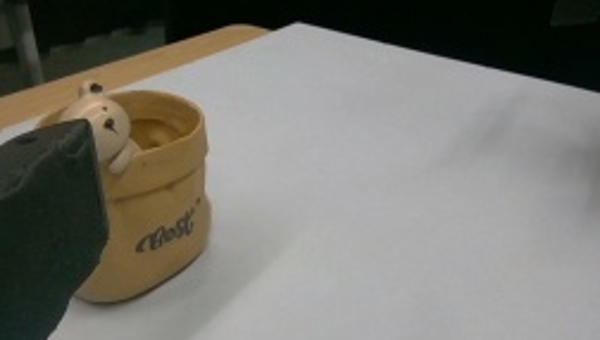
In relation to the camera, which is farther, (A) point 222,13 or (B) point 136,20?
(B) point 136,20

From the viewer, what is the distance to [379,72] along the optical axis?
534 mm

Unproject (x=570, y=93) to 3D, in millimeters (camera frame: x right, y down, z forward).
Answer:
(273, -77, 507)

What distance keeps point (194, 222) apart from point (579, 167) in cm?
29.5

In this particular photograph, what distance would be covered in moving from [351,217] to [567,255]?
12.9 centimetres

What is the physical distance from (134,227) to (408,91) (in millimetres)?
336

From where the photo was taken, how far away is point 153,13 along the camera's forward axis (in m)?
2.54

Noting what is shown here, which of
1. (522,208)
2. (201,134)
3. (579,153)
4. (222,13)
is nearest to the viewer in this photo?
(201,134)

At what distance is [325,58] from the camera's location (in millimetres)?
564

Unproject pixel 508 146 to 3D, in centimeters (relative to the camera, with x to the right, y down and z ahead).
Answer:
(16.9, -1.9, 41.0)

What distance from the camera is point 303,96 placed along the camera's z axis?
0.47m

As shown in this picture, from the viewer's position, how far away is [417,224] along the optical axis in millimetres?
316

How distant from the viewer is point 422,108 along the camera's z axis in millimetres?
466

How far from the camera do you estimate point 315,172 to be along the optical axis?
14.29 inches

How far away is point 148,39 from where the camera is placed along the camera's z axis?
246.6cm

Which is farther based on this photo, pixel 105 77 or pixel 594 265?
pixel 105 77

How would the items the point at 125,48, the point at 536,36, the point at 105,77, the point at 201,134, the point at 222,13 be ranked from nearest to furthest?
the point at 201,134 < the point at 105,77 < the point at 536,36 < the point at 222,13 < the point at 125,48

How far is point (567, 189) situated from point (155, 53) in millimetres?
456

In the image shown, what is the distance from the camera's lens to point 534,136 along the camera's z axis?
425 mm

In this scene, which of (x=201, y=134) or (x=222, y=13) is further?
(x=222, y=13)

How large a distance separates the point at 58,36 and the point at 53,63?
4.42 inches

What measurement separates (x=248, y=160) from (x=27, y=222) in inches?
12.20

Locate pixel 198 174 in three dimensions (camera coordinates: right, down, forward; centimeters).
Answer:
(-4.9, 0.2, 25.3)
